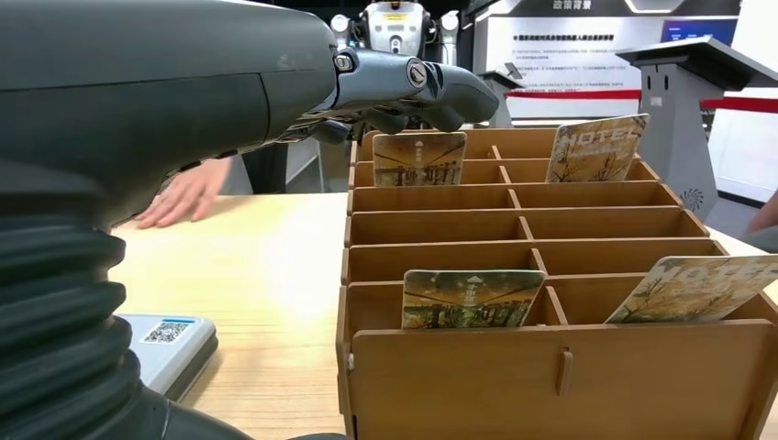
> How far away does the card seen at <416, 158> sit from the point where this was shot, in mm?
231 mm.
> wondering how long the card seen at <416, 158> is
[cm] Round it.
5 cm.
